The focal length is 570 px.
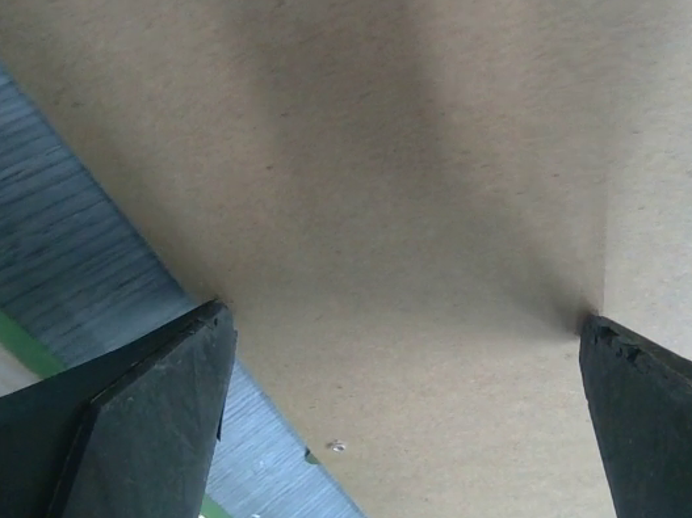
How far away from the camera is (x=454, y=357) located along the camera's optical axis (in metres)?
0.160

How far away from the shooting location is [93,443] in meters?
0.087

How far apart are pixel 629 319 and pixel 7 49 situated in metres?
0.148

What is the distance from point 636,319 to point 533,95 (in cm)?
7.1

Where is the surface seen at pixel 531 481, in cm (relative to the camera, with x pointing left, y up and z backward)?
(-6.9, -8.3, -20.4)

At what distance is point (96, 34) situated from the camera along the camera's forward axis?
0.107 meters

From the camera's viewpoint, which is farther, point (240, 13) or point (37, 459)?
point (240, 13)

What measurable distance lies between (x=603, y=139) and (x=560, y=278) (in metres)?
0.039

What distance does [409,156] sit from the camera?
0.384 ft

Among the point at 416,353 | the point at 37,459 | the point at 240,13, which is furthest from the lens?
the point at 416,353

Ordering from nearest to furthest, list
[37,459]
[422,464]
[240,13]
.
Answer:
[37,459], [240,13], [422,464]

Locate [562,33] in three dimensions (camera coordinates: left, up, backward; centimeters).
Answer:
(-3.9, 4.0, -9.6)

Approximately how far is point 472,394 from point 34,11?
0.464ft

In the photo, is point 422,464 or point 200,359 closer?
point 200,359

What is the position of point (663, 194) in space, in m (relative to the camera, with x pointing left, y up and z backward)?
(-0.069, 0.014, -0.114)

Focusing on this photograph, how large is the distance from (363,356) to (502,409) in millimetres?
50

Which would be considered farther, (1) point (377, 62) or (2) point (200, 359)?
(2) point (200, 359)

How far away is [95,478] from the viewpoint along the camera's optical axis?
0.088 metres

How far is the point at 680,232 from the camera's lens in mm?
120

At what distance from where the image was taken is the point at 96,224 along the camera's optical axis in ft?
0.441

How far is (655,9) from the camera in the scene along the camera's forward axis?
0.091m

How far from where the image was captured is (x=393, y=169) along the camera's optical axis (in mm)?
120

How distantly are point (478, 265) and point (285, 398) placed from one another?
0.079m
